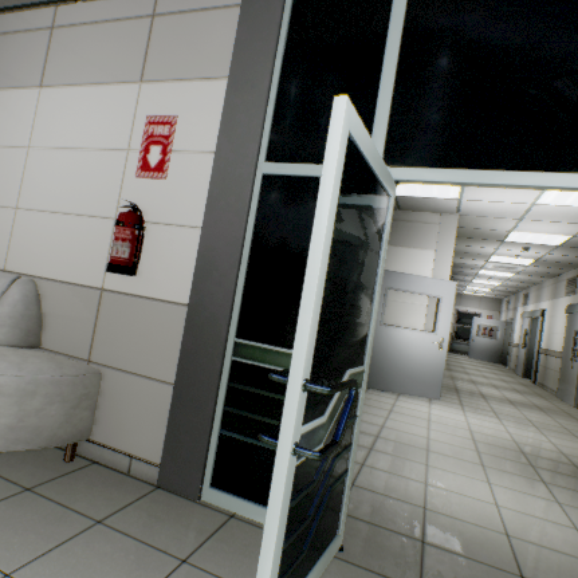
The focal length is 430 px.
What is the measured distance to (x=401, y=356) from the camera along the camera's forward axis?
747cm

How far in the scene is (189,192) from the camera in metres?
2.75

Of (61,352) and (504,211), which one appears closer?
(61,352)

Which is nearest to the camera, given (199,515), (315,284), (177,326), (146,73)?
(315,284)

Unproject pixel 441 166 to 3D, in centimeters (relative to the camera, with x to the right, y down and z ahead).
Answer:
(80, -65, 231)

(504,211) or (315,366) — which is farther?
(504,211)

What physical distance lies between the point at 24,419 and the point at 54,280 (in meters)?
1.07

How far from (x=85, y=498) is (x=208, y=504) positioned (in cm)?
68

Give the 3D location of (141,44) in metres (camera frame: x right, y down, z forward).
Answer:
(-1.07, -1.77, 2.98)

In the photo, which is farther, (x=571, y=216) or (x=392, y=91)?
(x=571, y=216)

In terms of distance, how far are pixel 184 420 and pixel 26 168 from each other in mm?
2365

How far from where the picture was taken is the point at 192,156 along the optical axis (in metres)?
2.76

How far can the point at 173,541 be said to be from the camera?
6.87 ft

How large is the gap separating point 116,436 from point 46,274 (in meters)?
1.31

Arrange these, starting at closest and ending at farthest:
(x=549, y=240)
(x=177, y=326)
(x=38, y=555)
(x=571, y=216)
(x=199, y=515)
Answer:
(x=38, y=555)
(x=199, y=515)
(x=177, y=326)
(x=571, y=216)
(x=549, y=240)

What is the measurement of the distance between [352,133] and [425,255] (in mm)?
6796

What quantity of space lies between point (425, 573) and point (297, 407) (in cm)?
147

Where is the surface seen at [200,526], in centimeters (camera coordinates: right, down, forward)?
(-47, 124, 227)

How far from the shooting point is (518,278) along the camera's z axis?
1482 cm

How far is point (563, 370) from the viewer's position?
1100cm

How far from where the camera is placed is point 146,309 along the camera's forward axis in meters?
2.78

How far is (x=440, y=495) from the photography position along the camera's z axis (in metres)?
3.36

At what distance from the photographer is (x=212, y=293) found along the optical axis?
2.61m
